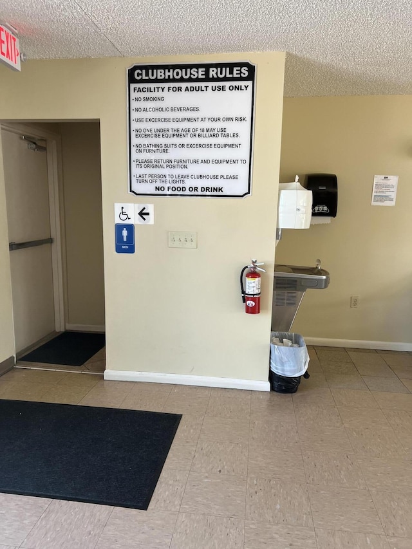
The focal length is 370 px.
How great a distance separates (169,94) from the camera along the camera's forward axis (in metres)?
2.58

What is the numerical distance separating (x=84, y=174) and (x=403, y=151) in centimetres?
308

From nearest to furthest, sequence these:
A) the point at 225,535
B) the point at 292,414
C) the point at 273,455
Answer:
1. the point at 225,535
2. the point at 273,455
3. the point at 292,414

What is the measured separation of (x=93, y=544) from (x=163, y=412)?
3.33 feet

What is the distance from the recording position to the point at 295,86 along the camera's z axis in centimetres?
314

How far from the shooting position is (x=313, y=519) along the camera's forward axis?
1663 mm

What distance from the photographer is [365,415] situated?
2.51 meters

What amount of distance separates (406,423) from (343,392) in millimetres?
477

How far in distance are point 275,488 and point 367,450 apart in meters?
0.67

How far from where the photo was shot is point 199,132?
2590 millimetres

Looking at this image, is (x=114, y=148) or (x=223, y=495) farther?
(x=114, y=148)

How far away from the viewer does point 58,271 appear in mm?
3947

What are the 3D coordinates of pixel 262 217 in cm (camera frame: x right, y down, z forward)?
(40, -40, 263)

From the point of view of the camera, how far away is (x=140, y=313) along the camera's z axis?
113 inches

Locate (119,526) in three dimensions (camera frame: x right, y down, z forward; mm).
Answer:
(-379, 1106, 1622)

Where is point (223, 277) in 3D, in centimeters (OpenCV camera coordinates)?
(13, 2, 274)

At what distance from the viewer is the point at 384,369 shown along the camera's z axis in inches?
128

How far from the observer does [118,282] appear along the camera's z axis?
2854 mm

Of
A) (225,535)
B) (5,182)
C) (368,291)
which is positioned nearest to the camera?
(225,535)

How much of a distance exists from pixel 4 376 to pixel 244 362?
1.95m

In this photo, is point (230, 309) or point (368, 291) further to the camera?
point (368, 291)

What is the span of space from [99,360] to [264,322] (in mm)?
1554
